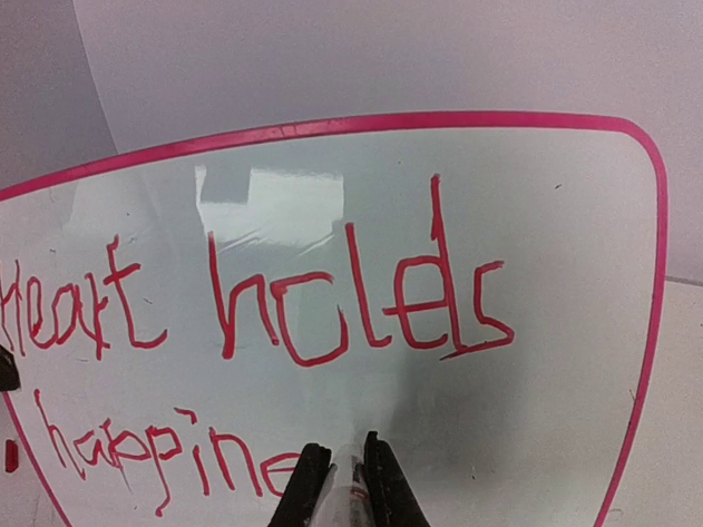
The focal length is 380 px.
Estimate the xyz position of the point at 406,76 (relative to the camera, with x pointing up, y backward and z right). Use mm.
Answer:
(223, -419, 66)

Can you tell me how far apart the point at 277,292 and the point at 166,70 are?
0.579m

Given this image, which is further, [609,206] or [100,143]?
[100,143]

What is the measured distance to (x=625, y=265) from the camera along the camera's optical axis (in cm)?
12.7

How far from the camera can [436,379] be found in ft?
0.455

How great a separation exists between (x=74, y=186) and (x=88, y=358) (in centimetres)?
7.9

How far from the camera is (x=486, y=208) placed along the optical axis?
0.416 ft

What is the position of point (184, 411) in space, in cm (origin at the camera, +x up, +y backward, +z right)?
(-6.4, -14.8, -7.2)

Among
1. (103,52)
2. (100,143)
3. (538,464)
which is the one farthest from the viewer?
(100,143)

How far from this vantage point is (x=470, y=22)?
351 mm

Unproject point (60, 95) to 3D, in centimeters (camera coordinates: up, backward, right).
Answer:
(31.9, -53.0, -54.6)

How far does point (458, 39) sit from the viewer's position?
0.369m

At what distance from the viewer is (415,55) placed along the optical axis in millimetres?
399

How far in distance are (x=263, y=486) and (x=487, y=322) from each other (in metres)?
0.122

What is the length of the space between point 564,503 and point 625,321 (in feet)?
0.324

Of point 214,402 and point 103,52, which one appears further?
point 103,52

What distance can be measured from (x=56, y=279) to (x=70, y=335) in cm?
2.8

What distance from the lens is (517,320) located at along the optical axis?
133mm

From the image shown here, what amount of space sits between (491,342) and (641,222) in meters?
0.079

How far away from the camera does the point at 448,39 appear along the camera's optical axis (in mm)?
373

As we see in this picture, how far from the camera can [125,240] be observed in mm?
136

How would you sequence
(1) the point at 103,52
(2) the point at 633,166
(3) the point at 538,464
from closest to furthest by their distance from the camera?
(2) the point at 633,166 < (3) the point at 538,464 < (1) the point at 103,52

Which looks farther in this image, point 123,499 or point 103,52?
point 103,52
